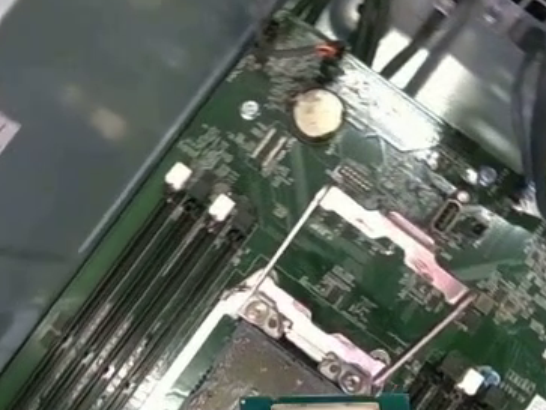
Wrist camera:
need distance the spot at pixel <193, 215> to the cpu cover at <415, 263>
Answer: 9.1 cm.
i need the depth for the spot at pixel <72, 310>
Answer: 23.8 cm.
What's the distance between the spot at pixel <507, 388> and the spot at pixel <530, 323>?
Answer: 2.8 cm.
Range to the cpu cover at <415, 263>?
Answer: 24.0 cm.
